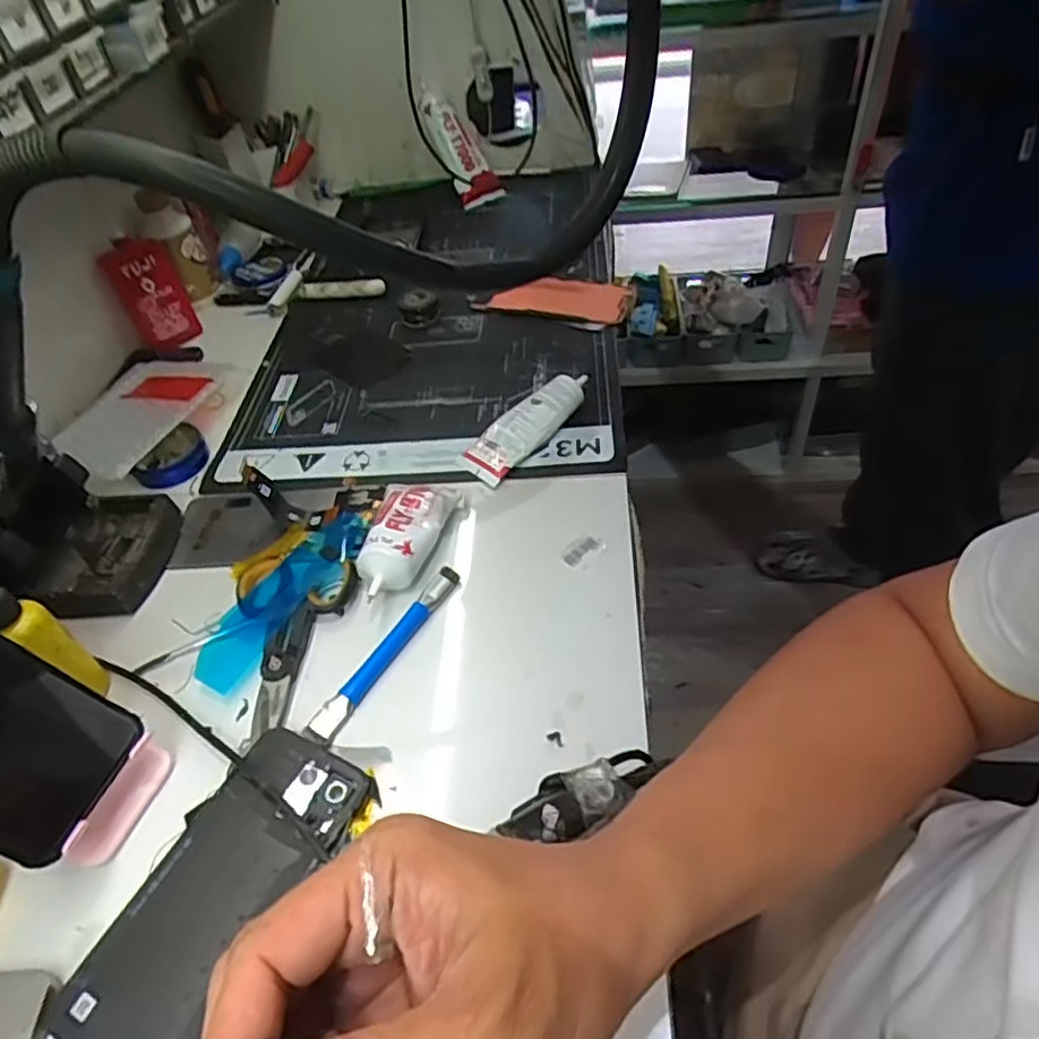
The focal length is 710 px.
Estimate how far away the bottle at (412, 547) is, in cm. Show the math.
Edge pixels: (436, 485), (368, 600)
True size across the line of sight ≈ 9.1 cm
Apparent size = √((436 − 368)² + (600 − 485)²) = 134 px
Distance from the camera = focal length × true size / apparent size = 710 × 9.1 / 134 = 48.2 cm
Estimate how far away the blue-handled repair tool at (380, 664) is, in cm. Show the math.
Edge pixels: (452, 568), (314, 739)
True size across the line of sight ≈ 13.5 cm
Apparent size = √((452 − 314)² + (739 − 568)²) = 220 px
Distance from the camera = focal length × true size / apparent size = 710 × 13.5 / 220 = 43.6 cm
